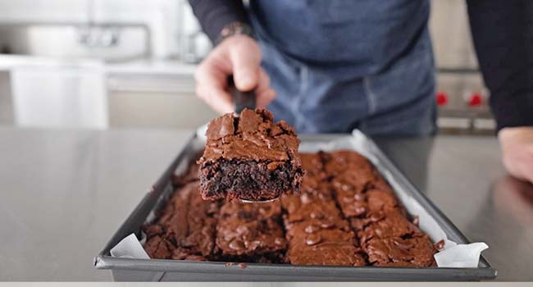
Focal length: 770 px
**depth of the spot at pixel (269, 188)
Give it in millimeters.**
452 mm

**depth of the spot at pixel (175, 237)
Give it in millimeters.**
493 mm

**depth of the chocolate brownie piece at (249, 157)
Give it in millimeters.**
449 mm

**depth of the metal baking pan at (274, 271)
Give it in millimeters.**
423 mm

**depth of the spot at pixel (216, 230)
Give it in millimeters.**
513 mm

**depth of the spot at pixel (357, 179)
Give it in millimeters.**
593 mm

